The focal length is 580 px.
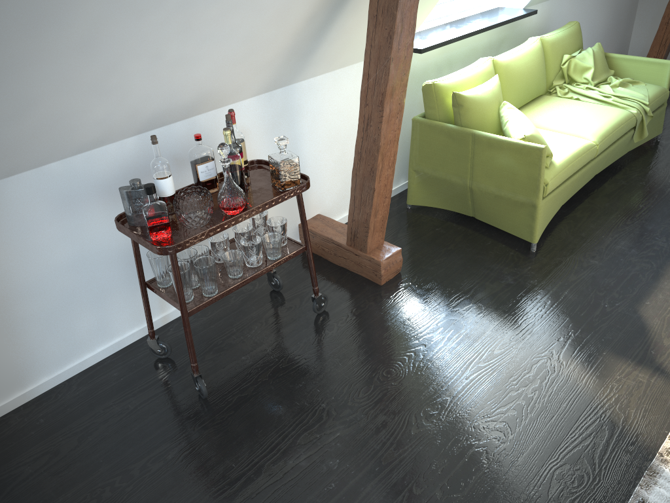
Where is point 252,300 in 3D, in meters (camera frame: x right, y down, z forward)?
(-0.42, 0.26, 3.00)

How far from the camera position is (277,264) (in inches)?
101

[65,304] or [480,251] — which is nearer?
[65,304]

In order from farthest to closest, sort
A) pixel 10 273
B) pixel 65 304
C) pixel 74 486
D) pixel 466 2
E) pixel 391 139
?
1. pixel 466 2
2. pixel 391 139
3. pixel 65 304
4. pixel 10 273
5. pixel 74 486

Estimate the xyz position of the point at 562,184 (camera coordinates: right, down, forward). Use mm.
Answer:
(1293, -381, 3299)

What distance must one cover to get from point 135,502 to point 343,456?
0.75 m

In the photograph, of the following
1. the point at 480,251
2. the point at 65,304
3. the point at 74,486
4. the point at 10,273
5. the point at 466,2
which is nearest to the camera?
the point at 74,486

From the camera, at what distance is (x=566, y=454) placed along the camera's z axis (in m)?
2.10

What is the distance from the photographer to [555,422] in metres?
2.23

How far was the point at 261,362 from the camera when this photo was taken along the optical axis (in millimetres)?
2604

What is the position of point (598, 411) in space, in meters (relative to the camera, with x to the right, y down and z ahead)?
(1.03, 0.62, 2.26)

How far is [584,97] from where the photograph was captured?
162 inches

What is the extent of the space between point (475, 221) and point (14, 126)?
257 centimetres

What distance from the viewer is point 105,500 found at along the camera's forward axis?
2040 mm

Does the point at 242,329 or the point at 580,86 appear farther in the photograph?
the point at 580,86

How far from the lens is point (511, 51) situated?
392cm

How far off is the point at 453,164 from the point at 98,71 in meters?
2.10

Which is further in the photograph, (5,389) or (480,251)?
(480,251)

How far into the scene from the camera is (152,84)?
86.1 inches

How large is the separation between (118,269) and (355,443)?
1.29m

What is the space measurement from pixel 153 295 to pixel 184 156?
68 cm

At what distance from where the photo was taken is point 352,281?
310cm

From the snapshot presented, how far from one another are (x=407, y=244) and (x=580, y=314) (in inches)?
40.5
